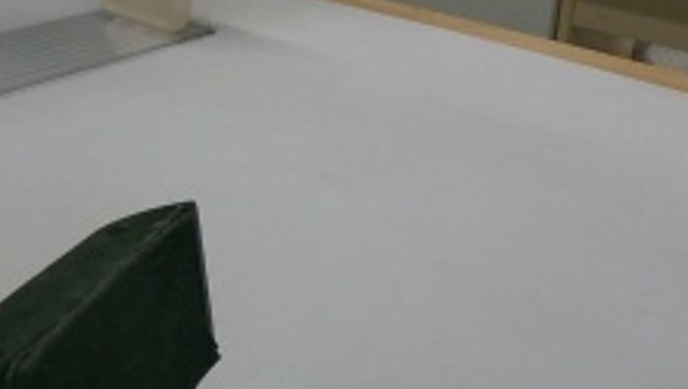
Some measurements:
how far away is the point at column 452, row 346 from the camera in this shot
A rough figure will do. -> Approximately 9 in
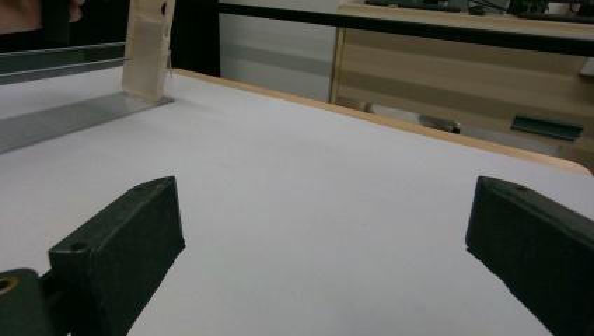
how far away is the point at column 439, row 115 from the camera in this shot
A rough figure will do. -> Approximately 55 in
